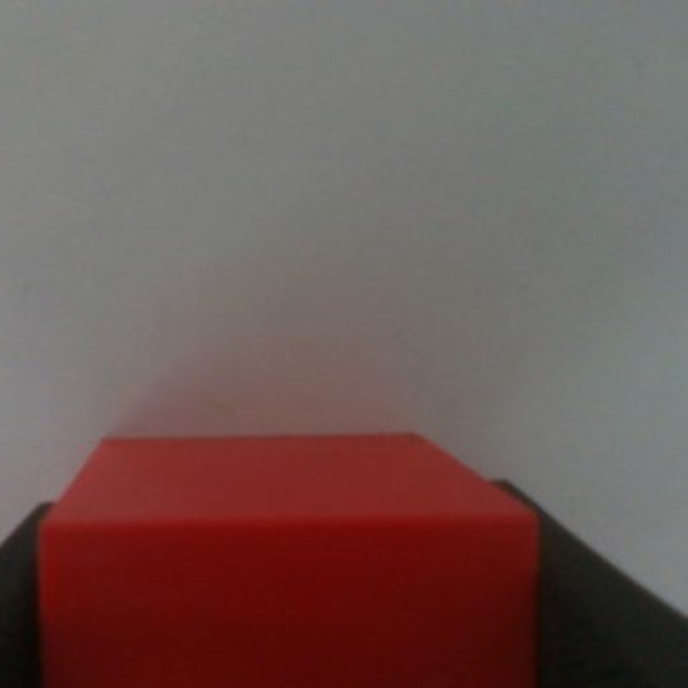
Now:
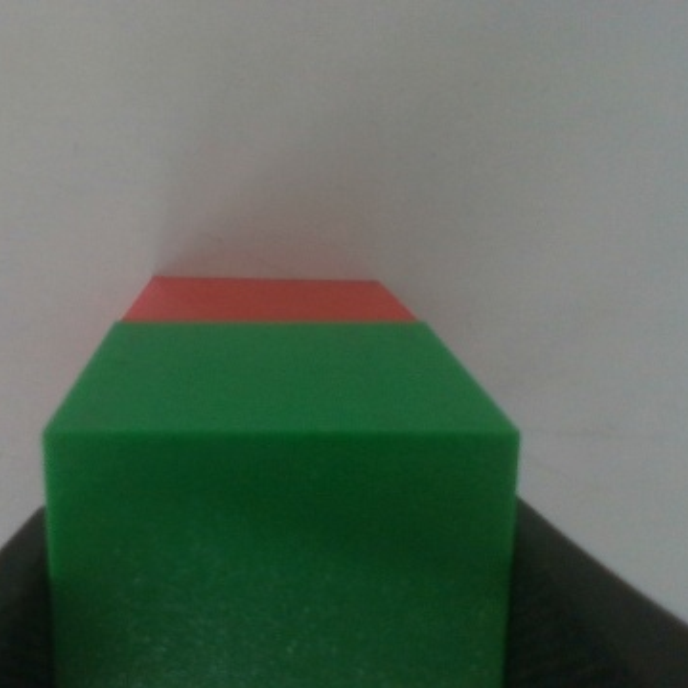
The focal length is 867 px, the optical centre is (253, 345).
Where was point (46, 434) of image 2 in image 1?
moved
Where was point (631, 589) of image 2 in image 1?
on the gripper
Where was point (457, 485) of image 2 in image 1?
moved
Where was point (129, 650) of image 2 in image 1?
moved
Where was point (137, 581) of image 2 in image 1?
moved
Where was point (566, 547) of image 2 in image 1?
on the gripper
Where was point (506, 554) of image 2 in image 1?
on the gripper
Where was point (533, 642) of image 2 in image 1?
on the gripper
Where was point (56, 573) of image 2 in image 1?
on the gripper
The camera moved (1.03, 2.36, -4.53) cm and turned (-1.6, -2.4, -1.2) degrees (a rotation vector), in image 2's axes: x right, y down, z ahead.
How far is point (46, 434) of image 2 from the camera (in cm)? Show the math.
Match in image 1: it moved, so can't triangulate
Depth ≈ 9.5 cm
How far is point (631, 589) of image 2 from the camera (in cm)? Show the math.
Match in image 1: it moves with the camera, so can't triangulate
Depth ≈ 8.9 cm
